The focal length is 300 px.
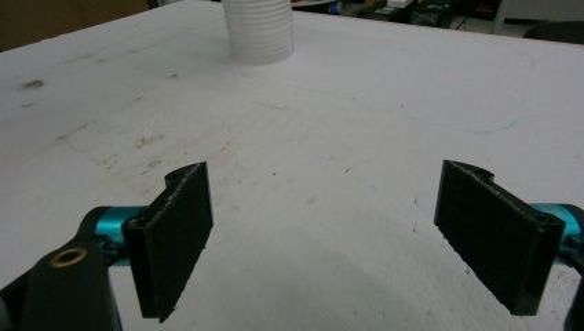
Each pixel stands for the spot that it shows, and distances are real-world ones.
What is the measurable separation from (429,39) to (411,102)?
14.8cm

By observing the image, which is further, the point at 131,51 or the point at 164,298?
the point at 131,51

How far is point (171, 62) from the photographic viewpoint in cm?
33.8

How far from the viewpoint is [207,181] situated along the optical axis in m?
0.10

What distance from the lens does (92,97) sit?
28.7 cm

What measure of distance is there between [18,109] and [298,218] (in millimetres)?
299

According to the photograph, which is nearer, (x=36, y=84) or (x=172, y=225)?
(x=172, y=225)

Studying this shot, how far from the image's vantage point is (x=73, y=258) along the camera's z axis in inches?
2.44

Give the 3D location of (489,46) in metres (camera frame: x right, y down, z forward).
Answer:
(0.204, -0.123, 0.307)

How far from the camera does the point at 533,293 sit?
0.07m

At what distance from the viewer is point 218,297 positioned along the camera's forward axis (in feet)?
0.42

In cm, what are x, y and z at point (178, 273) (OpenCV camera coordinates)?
(-2.9, 2.8, 7.7)

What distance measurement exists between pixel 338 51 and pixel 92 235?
30.7 centimetres

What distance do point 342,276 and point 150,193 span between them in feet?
0.40

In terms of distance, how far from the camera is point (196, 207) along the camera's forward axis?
91 millimetres

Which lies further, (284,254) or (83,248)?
(284,254)

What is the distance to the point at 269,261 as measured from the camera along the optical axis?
13.8 cm

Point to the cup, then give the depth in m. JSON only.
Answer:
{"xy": [258, 31], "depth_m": 0.291}
